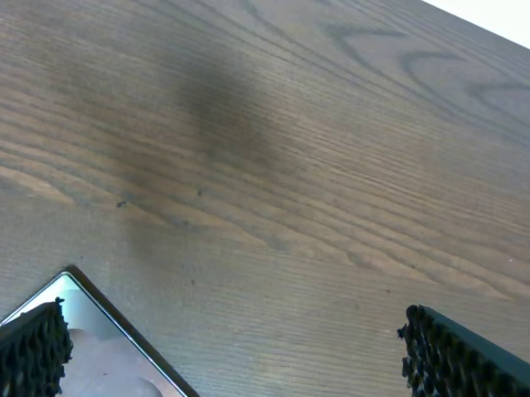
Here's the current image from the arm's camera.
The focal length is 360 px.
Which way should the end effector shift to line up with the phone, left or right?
left

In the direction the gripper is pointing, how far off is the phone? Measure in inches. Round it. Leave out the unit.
4

